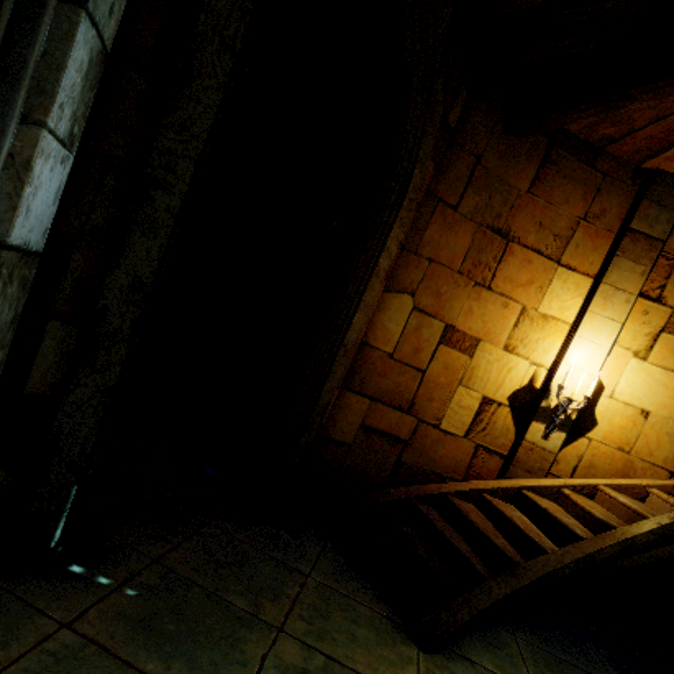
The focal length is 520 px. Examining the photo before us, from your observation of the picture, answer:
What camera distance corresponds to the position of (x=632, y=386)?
23.8ft

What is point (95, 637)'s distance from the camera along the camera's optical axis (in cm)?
278

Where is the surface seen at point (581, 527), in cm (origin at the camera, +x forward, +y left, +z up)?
(562, -256, -205)

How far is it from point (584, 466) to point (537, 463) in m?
0.64

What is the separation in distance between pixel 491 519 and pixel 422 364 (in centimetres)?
209

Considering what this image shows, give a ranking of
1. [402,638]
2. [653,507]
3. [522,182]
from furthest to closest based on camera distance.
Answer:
[522,182], [653,507], [402,638]

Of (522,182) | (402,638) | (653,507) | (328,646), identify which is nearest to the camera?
(328,646)

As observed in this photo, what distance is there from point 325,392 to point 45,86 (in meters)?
4.75

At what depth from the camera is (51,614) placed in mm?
2799

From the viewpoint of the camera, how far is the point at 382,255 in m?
6.05

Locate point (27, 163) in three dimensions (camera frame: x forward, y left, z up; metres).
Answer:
(1.57, 0.94, 0.51)

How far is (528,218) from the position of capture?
7.22 metres

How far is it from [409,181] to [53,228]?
4.03 metres

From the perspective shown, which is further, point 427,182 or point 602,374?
point 602,374

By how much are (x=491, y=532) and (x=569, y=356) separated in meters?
2.68

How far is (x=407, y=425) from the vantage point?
7.04 meters

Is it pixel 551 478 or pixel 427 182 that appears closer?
pixel 427 182

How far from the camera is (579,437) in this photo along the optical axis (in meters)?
7.26

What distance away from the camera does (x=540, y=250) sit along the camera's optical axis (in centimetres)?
730

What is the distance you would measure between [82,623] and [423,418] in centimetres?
507

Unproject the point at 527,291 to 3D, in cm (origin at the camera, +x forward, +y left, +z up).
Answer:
(729, -244, 53)

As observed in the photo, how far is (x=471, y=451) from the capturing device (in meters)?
7.28

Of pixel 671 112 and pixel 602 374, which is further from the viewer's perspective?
pixel 602 374
